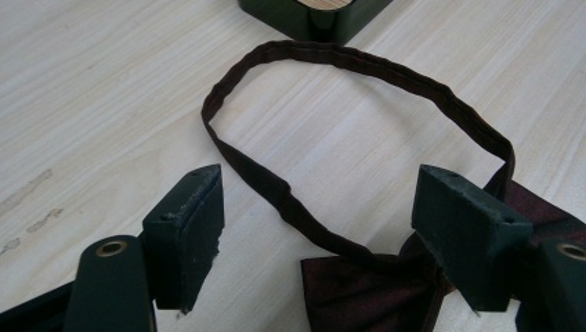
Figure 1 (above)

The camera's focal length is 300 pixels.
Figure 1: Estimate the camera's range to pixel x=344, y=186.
15.6 cm

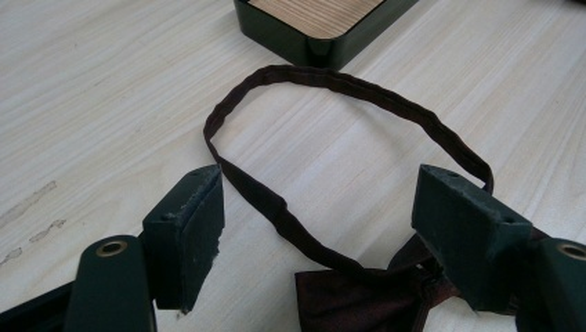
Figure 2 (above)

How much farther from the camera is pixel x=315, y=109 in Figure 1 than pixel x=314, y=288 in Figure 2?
3.8 cm

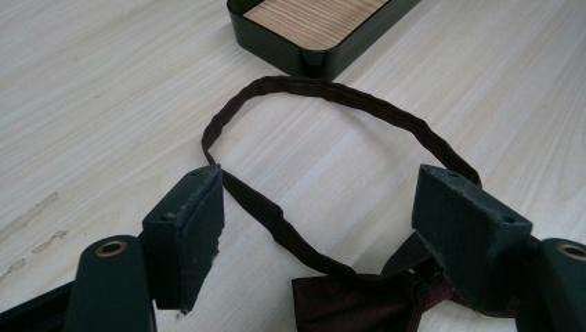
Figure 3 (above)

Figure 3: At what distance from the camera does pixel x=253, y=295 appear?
14.8 cm

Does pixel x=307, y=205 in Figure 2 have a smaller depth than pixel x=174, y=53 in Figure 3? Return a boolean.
true

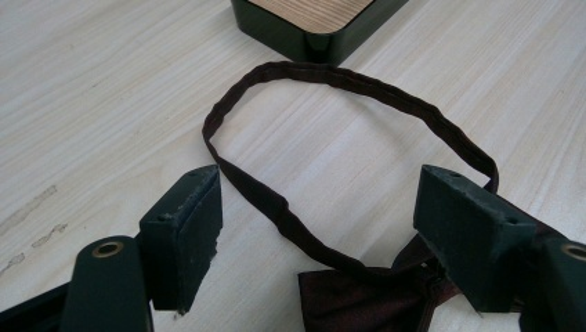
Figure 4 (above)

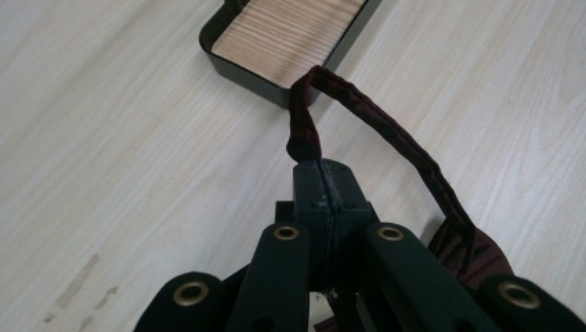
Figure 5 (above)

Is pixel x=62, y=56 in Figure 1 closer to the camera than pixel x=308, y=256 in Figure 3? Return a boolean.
false

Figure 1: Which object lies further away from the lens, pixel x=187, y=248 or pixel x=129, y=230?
pixel x=129, y=230

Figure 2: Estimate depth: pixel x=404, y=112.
18.8 cm

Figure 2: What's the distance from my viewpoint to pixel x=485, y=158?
17.7 cm

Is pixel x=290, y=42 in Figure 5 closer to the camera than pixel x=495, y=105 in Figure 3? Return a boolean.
false

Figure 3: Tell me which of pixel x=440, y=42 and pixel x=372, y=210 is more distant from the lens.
pixel x=440, y=42

